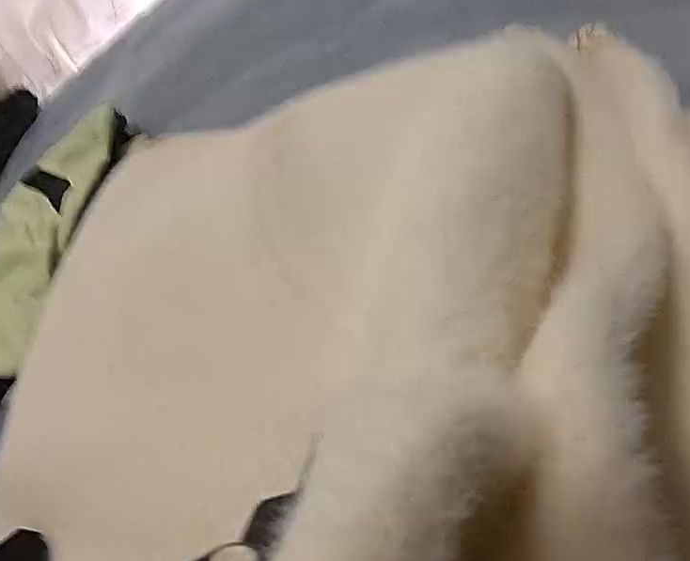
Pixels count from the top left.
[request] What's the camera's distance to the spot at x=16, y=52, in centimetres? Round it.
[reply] 121 cm.
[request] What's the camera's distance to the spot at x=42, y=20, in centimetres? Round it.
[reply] 116 cm.
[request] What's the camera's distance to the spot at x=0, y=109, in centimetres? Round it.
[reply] 114 cm.
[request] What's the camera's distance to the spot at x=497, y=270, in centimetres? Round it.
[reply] 12 cm.
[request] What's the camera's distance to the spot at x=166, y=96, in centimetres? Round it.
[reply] 58 cm.
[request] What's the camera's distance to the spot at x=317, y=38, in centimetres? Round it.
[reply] 43 cm.
